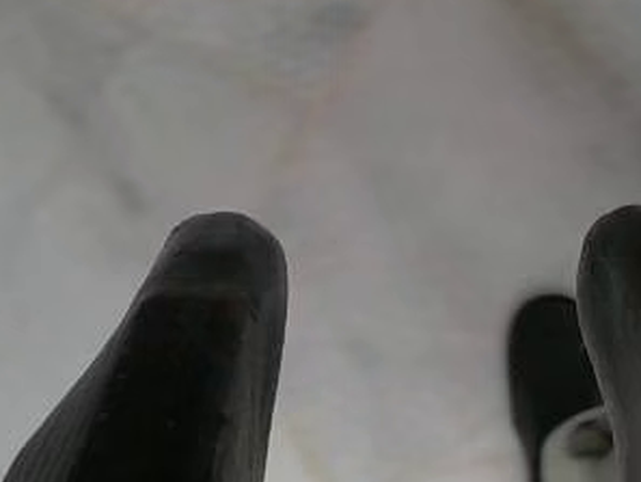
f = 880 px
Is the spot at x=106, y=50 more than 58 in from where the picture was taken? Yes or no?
No.
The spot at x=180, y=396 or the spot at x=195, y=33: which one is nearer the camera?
The spot at x=180, y=396.
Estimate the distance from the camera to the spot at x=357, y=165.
25.9 in.
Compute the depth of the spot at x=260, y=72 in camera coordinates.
26.3 in.
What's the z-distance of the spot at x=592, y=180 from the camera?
24.7 in.
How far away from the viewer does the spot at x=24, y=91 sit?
28.1 in.
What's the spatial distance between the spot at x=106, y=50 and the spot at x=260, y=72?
5.0 in.
